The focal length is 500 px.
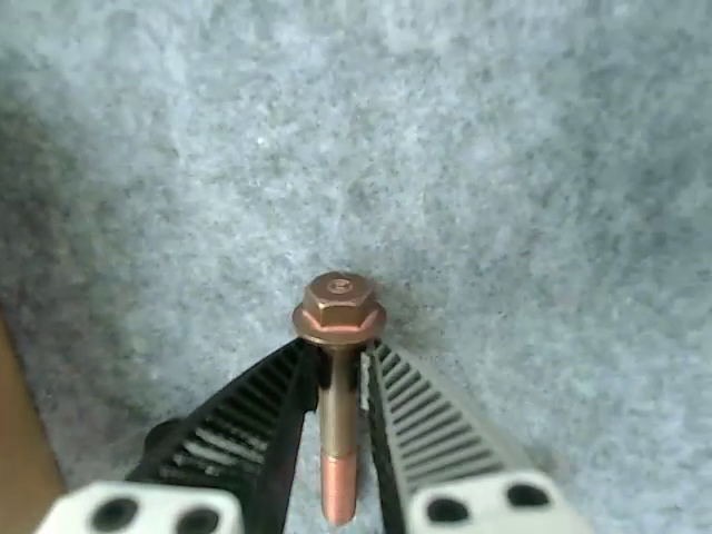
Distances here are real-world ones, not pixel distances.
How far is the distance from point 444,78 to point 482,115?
0.010 m

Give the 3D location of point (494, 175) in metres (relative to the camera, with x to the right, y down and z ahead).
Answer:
(0.029, -0.019, 0.105)

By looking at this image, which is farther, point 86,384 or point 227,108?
point 86,384

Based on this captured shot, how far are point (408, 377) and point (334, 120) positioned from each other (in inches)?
2.16

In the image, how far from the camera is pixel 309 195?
0.358 feet

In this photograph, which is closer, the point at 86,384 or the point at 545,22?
the point at 545,22

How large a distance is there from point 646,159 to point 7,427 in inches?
6.35

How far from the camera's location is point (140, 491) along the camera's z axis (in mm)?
75

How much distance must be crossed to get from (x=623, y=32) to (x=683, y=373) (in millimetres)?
79

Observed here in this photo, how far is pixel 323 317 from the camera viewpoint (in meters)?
0.106

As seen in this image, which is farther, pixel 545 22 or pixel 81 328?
pixel 81 328

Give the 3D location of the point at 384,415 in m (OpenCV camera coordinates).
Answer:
(0.006, 0.029, 0.097)

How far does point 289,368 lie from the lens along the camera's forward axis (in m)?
0.110

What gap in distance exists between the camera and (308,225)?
0.367 ft

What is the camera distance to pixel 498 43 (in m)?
0.095

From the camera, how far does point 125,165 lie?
0.357 feet

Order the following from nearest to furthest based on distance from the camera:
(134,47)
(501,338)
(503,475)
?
(503,475), (134,47), (501,338)

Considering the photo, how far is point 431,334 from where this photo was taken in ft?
0.396

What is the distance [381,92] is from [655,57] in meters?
0.052

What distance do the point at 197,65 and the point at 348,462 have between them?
0.098 metres

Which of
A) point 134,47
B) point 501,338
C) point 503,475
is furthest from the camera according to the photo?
point 501,338

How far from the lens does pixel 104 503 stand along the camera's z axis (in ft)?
0.238

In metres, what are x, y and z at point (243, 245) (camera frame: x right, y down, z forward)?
(-0.026, -0.005, 0.115)
